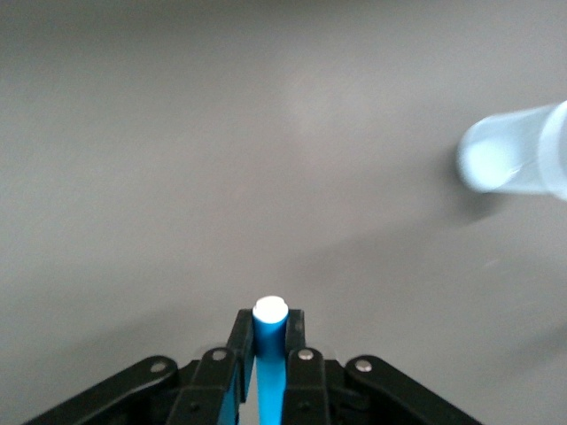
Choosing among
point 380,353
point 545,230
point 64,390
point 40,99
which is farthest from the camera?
point 545,230

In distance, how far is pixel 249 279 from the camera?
32.9 cm

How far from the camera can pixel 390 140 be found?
351mm

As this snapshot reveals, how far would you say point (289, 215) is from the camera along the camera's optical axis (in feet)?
1.09

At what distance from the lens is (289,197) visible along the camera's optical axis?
330mm

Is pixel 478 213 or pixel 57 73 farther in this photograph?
pixel 478 213

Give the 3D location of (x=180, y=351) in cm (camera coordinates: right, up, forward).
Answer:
(-9.9, -13.0, 32.0)

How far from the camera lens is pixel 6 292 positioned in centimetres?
27.7

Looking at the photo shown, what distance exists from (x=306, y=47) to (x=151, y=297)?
0.885ft

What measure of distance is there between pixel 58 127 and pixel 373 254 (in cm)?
31.0

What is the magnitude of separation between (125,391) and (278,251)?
23.9 centimetres

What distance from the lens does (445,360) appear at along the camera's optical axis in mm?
404

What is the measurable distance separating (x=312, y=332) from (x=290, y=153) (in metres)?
0.18

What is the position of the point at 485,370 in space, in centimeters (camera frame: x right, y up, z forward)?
(24.8, -19.5, 42.2)

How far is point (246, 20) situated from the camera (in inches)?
11.85

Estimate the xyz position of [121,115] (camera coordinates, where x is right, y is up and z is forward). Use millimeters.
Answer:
(-137, 82, 284)

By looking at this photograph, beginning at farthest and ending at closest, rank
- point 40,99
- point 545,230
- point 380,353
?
1. point 545,230
2. point 380,353
3. point 40,99

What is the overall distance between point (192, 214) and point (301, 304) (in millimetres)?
140

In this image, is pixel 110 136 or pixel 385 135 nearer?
pixel 110 136

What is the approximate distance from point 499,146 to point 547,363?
0.32 m

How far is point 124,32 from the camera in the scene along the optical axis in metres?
0.28

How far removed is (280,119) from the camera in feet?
1.05

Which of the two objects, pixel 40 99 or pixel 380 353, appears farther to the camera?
pixel 380 353
